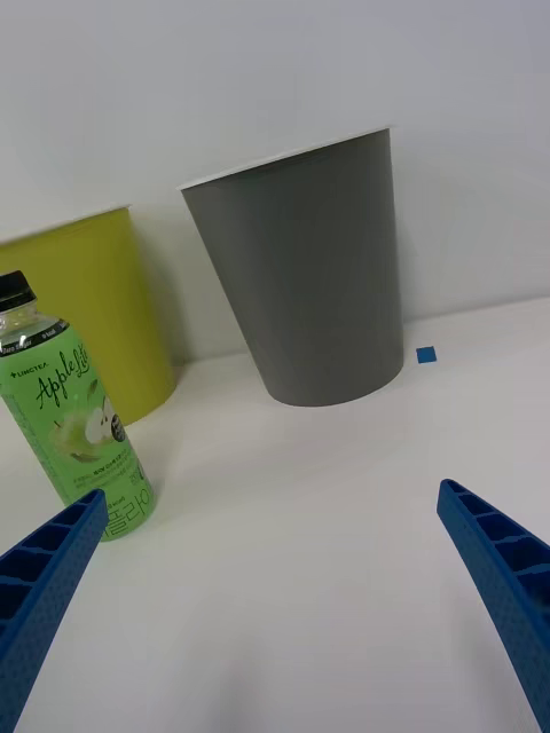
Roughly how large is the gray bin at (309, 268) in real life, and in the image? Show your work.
True size ≈ 22.6 cm
Edge pixels: (284, 158), (355, 397)
Apparent size = sqrt((355 - 284)^2 + (397 - 158)^2) = 249 px
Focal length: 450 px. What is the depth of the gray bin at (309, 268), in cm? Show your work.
Depth = focal length * true size / apparent size = 450 * 22.6 / 249 = 40.8 cm
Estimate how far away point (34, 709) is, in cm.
24.0
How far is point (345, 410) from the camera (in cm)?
42.9
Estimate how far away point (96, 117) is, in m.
0.524
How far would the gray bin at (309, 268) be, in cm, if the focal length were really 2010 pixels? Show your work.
Depth = focal length * true size / apparent size = 2010 * 22.6 / 249 = 182.4 cm
